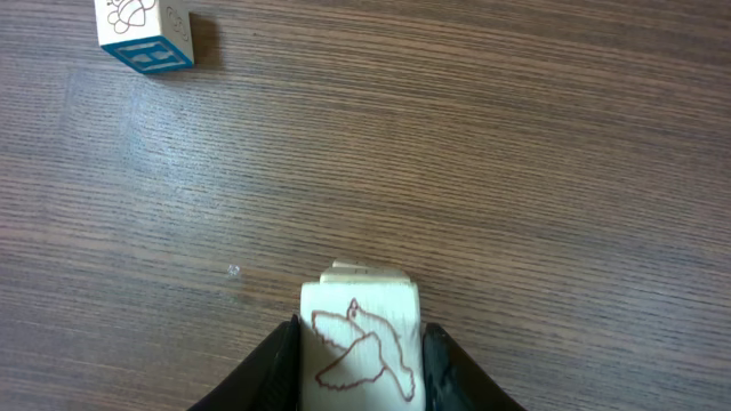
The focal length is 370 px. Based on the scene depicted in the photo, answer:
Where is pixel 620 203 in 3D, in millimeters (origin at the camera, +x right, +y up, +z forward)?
(128, 0, 182)

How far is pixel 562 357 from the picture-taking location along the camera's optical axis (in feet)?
0.583

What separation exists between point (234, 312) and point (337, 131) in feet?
0.343

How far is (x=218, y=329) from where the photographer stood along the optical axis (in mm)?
184

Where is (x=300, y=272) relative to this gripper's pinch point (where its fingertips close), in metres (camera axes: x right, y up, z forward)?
(-0.030, 0.001, 0.090)

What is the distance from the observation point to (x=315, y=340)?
0.284 ft

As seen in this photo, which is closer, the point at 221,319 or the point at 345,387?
the point at 345,387

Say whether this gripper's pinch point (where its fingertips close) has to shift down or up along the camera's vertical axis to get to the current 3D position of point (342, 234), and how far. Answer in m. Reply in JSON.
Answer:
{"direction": "up", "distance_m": 0.020}

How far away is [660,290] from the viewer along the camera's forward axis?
178 mm

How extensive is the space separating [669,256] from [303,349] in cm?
18.9

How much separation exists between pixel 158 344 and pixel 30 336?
67mm

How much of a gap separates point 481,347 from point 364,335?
0.380ft

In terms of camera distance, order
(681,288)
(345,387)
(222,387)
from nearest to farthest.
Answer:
(222,387)
(345,387)
(681,288)

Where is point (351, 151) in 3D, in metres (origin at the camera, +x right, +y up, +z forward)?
(-0.005, 0.027, 0.189)

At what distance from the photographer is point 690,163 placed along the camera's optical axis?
18.2cm

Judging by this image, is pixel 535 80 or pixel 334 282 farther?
pixel 535 80

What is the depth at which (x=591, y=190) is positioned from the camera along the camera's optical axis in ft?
0.600

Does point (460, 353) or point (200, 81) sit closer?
point (460, 353)

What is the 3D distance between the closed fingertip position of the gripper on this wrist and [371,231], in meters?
0.093

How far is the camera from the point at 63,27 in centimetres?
19.9

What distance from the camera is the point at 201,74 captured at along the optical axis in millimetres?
194

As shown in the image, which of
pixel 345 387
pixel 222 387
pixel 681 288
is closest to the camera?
pixel 222 387

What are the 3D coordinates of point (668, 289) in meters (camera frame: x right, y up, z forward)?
(0.149, -0.041, 0.178)

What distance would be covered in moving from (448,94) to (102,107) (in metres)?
0.182

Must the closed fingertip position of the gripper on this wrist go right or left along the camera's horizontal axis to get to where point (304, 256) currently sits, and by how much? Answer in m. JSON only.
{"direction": "left", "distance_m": 0.029}

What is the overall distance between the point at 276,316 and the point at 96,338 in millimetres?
93

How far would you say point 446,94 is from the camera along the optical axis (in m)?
0.189
